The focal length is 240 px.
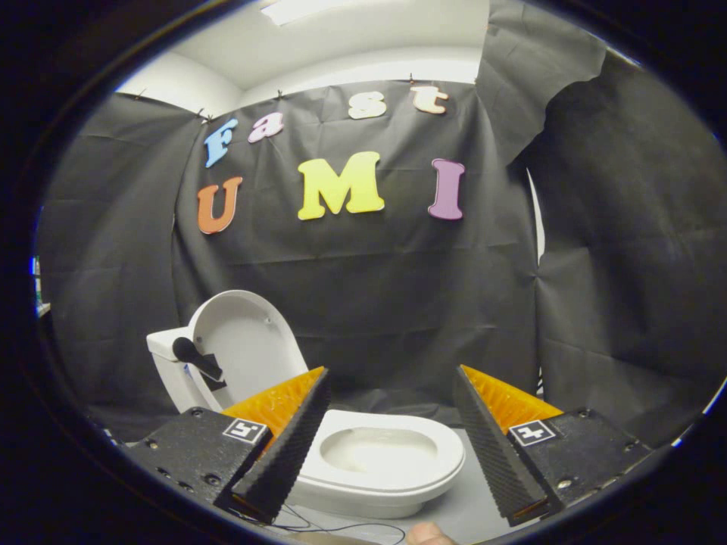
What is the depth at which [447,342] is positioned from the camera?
0.999m

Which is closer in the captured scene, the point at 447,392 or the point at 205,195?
the point at 447,392

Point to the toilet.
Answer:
(380, 462)

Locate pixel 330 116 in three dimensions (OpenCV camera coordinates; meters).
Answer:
(-0.221, -0.976, 1.060)

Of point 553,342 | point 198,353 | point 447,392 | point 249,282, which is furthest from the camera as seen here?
point 249,282

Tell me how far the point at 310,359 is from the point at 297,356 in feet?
1.847

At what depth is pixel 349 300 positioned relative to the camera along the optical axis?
3.547 feet

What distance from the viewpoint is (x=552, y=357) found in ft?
1.919

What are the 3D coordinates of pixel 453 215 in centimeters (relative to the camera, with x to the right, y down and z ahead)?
(38.2, -28.7, 98.0)

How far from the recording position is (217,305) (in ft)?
1.495

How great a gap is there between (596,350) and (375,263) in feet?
3.032

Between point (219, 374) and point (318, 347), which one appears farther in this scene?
point (318, 347)

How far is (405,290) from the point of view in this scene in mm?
1039

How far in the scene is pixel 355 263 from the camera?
3.487 feet

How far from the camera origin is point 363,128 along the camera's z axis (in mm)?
1037

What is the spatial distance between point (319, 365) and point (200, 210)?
1228mm

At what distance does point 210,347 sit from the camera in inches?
15.71

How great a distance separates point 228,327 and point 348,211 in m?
0.767
